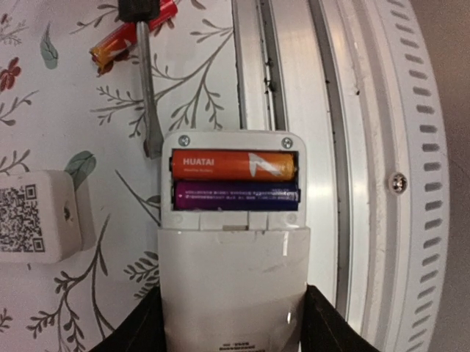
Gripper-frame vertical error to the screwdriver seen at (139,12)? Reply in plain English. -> The up/down move of the end effector in its own frame that lines it up with the screwdriver seen at (139,12) is 10.4 cm up.
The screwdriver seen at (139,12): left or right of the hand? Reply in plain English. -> That's left.
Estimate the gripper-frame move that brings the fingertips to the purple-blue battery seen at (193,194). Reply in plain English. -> To get to the purple-blue battery seen at (193,194): 1.4 cm left, 4.4 cm up and 1.0 cm forward.
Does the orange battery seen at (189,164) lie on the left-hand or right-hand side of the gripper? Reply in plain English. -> The answer is left.
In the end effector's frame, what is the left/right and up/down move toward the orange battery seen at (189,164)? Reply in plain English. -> The alignment correction needed for the orange battery seen at (189,164) in the end effector's frame is 1.5 cm left and 5.4 cm up.
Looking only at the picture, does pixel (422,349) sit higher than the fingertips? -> No.
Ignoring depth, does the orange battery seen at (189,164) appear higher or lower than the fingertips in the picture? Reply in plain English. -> The orange battery seen at (189,164) is higher in the picture.
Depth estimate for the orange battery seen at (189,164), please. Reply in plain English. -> The camera is 8.3 cm from the orange battery seen at (189,164).
